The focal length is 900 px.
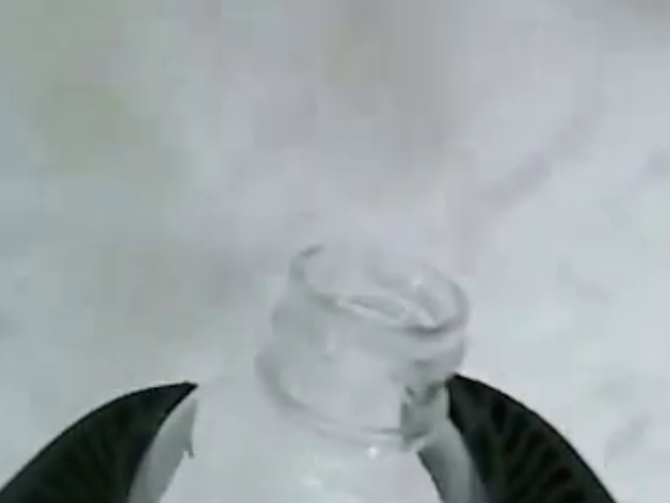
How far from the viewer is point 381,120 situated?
0.148 meters

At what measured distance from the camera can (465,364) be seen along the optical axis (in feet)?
0.534

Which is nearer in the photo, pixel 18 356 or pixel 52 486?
pixel 52 486

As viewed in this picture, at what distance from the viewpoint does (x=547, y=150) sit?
0.150 m

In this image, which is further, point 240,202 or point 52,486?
point 240,202

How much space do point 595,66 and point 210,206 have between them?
6.6 cm

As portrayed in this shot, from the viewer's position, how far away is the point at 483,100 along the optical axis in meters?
0.147

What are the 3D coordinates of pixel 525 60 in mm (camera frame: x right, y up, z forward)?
(30, 30, 146)

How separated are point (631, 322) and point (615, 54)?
0.155ft

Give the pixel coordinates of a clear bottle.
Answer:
(347, 430)

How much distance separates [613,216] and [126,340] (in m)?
0.087

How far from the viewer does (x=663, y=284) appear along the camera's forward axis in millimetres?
159

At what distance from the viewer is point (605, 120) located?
0.489 feet

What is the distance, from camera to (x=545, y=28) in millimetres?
145

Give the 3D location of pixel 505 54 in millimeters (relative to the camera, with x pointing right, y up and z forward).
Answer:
(27, 31, 146)

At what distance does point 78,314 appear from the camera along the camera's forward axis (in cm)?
15.6
